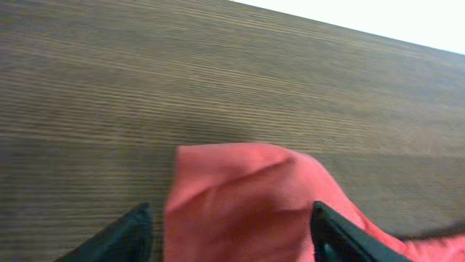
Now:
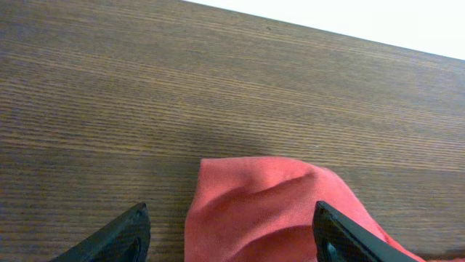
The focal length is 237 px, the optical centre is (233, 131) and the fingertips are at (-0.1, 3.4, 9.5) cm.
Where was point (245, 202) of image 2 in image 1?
[225, 189]
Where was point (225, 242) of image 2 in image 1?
[206, 231]
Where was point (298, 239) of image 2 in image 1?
[279, 225]
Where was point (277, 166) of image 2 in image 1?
[256, 152]
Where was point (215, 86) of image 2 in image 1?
[195, 74]
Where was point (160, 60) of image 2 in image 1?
[137, 46]
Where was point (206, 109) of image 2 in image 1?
[186, 97]
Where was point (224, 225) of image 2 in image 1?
[204, 213]
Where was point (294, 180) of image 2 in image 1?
[274, 166]
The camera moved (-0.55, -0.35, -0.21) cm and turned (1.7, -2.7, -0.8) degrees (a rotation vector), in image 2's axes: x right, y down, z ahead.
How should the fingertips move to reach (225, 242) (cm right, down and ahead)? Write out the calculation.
In image 1: (206, 231)
Lens distortion: small
Without the rotation = (206, 231) rotated by (-1.7, 2.7, 0.8) degrees = (216, 239)
Disparity in x = 216 - 225 = -9 px, too small to triangulate
Estimated depth ≈ 13.3 cm
Right of the camera = (x - centre x) * depth / focal length = (225 - 233) * 13.3 / 237 = -0.4 cm
Down from the camera = (y - centre y) * depth / focal length = (242 - 131) * 13.3 / 237 = 6.2 cm
From the fingertips = (right, down, depth) - fingertips = (-0.4, 6.2, 13.3) - (-0.1, 3.4, 9.5) = (-0.3, 2.8, 3.8) cm
Would closing now pinch that exact spot? no
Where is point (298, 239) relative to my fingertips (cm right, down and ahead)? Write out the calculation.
In image 1: (279, 225)
Lens distortion: small
Without the rotation = (279, 225) rotated by (-1.7, 2.7, 0.8) degrees = (290, 235)
Disparity in x = 290 - 298 = -8 px, too small to triangulate
Estimated depth ≈ 13.8 cm
Right of the camera ≈ 3.9 cm
Down from the camera ≈ 6.4 cm
From the fingertips = (right, down, depth) - fingertips = (3.9, 6.4, 13.8) - (-0.1, 3.4, 9.5) = (4.0, 3.0, 4.3) cm
Would closing now pinch that exact spot? no
